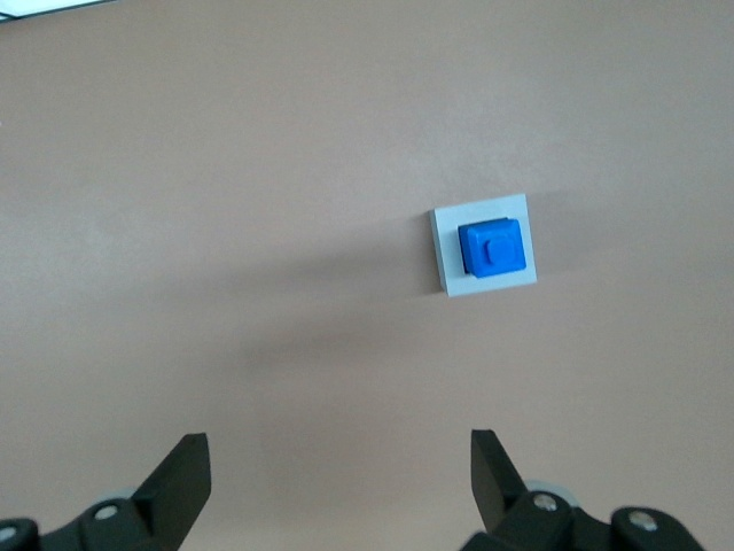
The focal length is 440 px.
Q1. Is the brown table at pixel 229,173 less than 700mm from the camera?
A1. yes

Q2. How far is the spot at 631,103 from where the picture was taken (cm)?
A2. approx. 49.2cm

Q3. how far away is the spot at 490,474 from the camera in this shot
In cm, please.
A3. approx. 11.6cm

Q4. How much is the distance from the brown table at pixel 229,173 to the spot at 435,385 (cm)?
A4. approx. 35.8cm

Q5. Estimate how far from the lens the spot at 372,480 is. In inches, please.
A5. approx. 22.3in

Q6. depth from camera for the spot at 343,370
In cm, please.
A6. approx. 55.1cm

